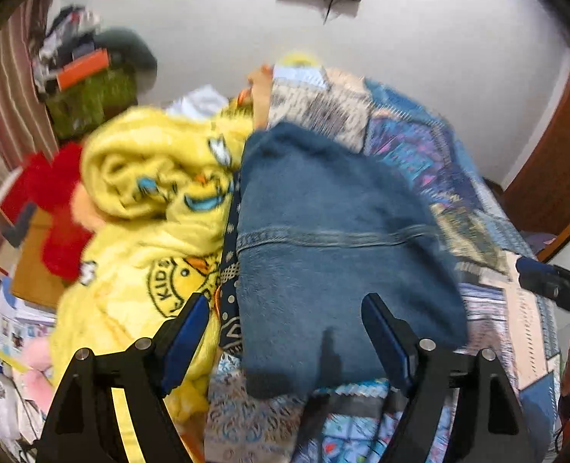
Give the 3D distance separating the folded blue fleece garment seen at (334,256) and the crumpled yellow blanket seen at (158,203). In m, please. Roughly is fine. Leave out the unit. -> 0.21
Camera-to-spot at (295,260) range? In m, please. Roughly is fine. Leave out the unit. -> 0.18
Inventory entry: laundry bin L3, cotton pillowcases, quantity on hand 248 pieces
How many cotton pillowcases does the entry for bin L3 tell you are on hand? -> The entry lists 248 pieces on hand.
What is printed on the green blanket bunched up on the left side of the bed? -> The blanket is yellow; it has cartoon-like prints.
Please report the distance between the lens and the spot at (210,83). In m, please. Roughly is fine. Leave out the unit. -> 1.14
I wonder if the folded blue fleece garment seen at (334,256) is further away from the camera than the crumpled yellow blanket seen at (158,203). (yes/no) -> no
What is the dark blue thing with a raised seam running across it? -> It's a folded piece of soft cloth, possibly a garment.
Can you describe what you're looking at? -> I see a cluttered bedroom scene with a dark blue piece of cloth lying on a patterned bed cover, a bunched-up yellow blanket beside it, assorted items on the left, and black gripper fingers in the foreground.
